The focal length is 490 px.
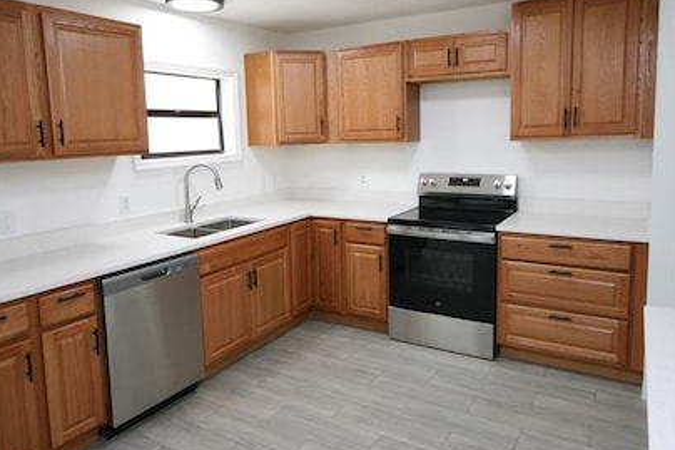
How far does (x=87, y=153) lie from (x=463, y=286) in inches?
95.7

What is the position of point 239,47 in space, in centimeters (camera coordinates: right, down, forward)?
(-83, -150, 403)

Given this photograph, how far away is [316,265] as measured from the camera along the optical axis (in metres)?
3.95

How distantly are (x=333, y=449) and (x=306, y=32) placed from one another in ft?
11.4

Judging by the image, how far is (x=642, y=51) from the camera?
2.86 metres

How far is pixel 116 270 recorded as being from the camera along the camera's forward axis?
8.08 ft

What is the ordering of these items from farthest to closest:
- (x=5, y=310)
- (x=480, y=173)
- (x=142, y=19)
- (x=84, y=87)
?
(x=480, y=173), (x=142, y=19), (x=84, y=87), (x=5, y=310)

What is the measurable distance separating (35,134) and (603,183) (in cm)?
348

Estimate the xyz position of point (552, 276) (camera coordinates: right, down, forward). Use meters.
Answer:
(1.31, 0.31, 3.07)

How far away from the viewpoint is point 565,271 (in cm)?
303

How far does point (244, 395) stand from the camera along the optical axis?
9.79ft

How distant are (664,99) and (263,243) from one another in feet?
8.28

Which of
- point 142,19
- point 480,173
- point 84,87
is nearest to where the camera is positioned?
point 84,87

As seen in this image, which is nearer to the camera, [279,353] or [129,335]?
[129,335]

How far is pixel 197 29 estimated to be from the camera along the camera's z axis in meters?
3.63

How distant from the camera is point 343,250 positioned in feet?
12.5

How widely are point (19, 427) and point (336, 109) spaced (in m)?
2.89

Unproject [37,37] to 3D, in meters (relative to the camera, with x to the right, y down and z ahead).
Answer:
(-1.46, -0.92, 2.31)

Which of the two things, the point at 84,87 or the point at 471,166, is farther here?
the point at 471,166

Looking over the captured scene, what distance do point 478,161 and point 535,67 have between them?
0.86 metres

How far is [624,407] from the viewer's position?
9.15 ft

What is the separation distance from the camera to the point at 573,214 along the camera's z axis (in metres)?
3.51

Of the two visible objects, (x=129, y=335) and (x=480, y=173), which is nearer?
(x=129, y=335)
